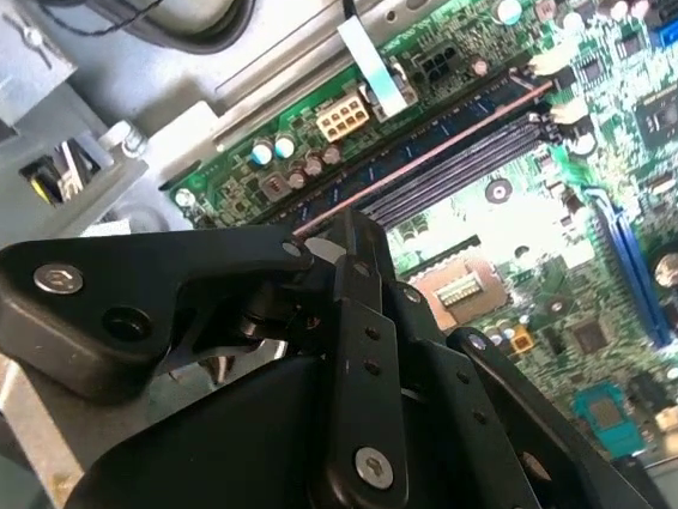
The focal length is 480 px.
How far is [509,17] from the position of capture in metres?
0.167

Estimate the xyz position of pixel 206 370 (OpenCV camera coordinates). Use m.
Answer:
(-0.072, 0.063, 0.259)

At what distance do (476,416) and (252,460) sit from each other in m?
0.040

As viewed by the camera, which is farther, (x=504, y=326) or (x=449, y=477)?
(x=504, y=326)

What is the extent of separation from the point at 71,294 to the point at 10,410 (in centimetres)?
1.8

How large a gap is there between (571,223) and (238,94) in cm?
16.0

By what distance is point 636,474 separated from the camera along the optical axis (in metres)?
0.216

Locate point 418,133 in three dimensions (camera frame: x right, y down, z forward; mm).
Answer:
(31, -47, 183)

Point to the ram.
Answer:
[437,155]

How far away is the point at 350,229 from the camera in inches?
5.67

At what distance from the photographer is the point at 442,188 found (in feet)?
0.663

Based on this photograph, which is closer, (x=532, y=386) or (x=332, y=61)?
(x=532, y=386)

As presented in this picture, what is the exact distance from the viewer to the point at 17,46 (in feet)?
0.454

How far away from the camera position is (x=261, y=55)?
0.634 ft

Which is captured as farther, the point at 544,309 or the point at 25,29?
the point at 544,309

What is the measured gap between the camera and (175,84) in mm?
199

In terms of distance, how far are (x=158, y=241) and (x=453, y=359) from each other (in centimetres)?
6.2

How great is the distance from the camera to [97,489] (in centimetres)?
5.2
